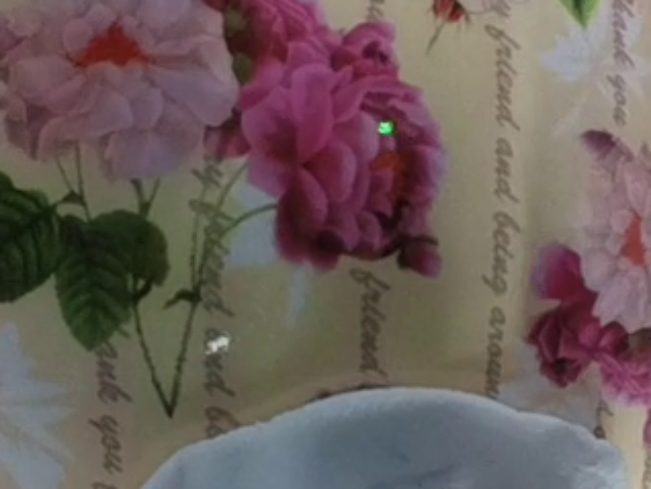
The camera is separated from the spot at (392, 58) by 98 millimetres.
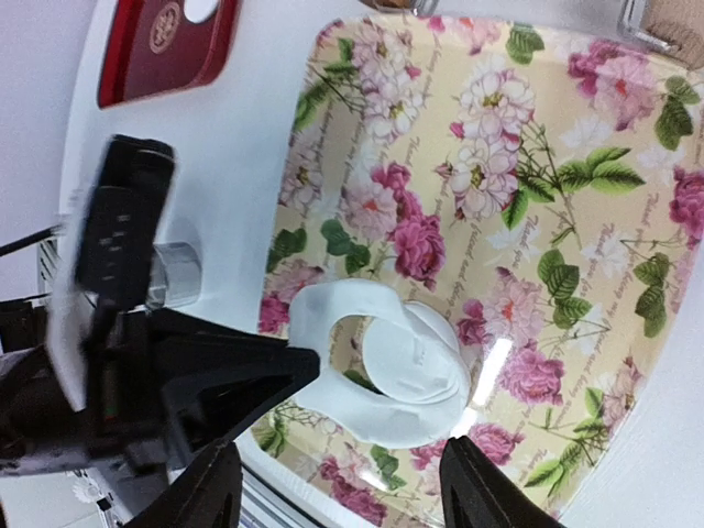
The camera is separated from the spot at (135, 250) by 103 millimetres.
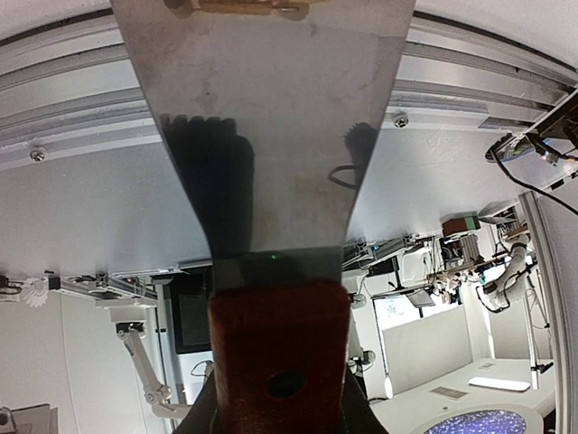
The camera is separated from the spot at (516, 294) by 1410 millimetres.
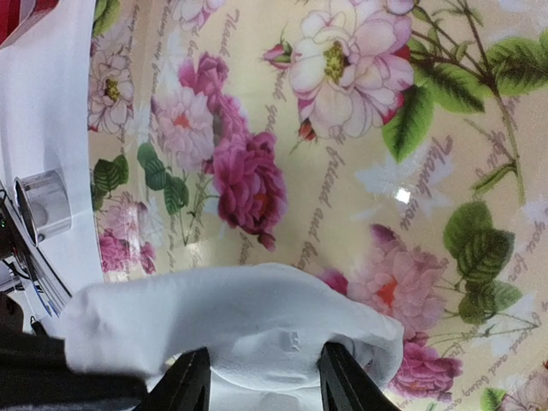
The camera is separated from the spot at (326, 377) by 85 millimetres.
